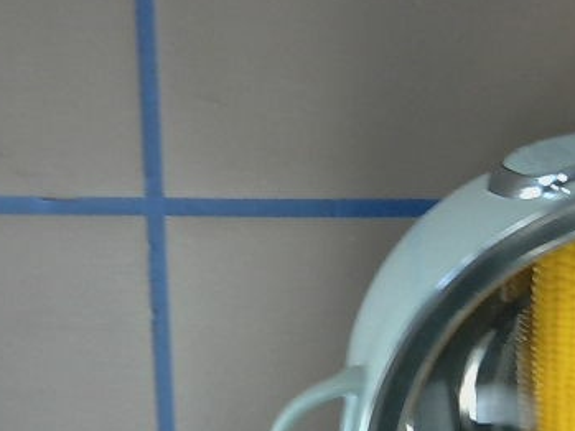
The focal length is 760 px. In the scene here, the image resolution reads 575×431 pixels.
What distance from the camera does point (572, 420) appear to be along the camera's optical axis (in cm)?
31.8

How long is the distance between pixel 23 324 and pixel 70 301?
30 millimetres

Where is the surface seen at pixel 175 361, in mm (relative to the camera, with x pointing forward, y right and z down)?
(427, -62, 81)

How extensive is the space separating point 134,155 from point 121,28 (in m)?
0.064

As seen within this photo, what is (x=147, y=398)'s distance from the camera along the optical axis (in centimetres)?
43.1

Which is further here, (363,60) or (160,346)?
(160,346)

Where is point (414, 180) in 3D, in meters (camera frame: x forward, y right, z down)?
(0.399, 0.067, -0.019)

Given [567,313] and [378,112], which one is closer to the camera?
[567,313]

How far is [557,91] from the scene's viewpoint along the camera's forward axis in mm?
386

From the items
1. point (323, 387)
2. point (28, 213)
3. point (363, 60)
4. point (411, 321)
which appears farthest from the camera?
point (28, 213)

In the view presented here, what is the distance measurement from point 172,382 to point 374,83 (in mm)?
198

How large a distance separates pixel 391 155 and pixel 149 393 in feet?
0.622

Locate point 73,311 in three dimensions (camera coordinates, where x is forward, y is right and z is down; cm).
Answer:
(42.8, -11.7, 5.3)

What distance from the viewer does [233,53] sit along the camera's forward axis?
39.9 centimetres

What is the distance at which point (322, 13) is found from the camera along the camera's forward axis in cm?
39.2

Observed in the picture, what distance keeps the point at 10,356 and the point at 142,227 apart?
0.351ft

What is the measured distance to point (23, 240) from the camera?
0.425 metres

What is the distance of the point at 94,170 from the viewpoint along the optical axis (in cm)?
41.5

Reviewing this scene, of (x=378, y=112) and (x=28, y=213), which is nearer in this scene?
(x=378, y=112)

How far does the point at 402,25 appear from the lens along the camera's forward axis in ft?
1.276

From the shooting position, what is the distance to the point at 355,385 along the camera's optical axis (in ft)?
0.932

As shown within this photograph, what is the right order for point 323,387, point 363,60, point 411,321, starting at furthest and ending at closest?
point 363,60
point 323,387
point 411,321

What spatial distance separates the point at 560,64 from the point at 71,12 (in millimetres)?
249
